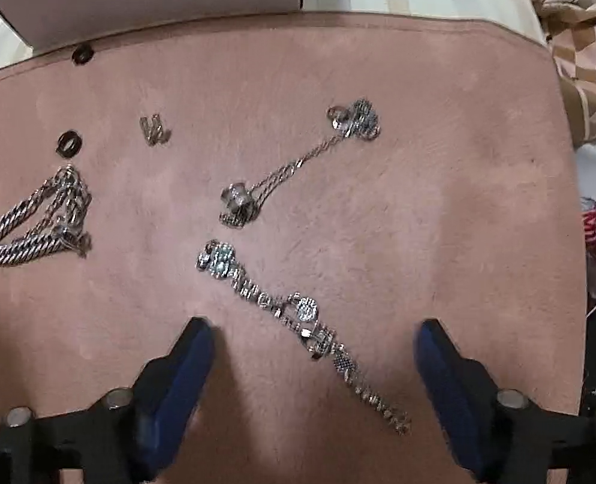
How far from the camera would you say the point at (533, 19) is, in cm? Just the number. 16.6
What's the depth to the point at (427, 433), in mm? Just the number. 114
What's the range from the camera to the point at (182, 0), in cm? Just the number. 15.4
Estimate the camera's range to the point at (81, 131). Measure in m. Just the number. 0.151
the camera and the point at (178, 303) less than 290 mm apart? Yes.
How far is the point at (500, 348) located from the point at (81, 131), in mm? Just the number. 206
